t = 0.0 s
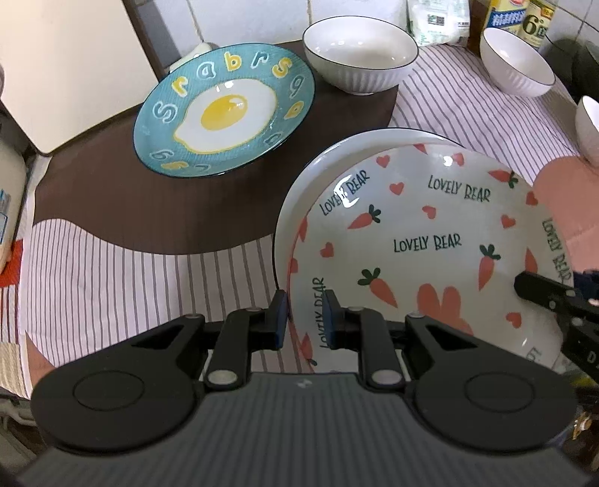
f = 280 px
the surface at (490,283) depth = 17 cm.
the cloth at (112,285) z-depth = 21 cm.
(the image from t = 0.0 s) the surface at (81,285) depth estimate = 21 cm.
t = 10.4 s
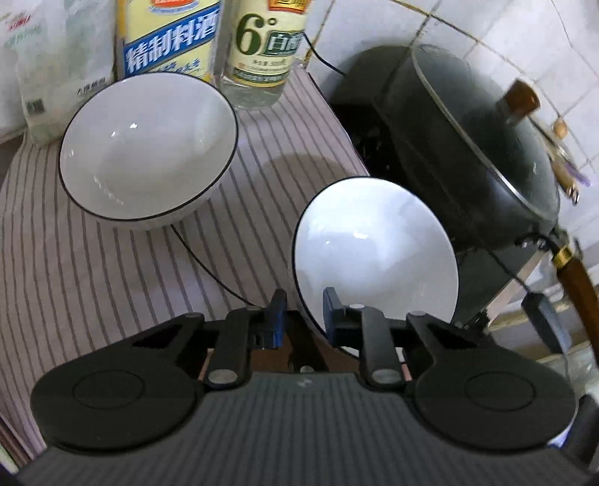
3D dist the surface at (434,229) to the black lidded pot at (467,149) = 8 cm.
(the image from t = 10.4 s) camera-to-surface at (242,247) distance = 19 cm.
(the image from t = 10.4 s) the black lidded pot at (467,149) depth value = 20 cm.
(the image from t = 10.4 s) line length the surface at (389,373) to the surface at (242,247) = 15 cm.
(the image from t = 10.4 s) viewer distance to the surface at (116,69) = 16 cm.
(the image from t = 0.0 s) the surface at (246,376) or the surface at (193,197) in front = The surface at (246,376).
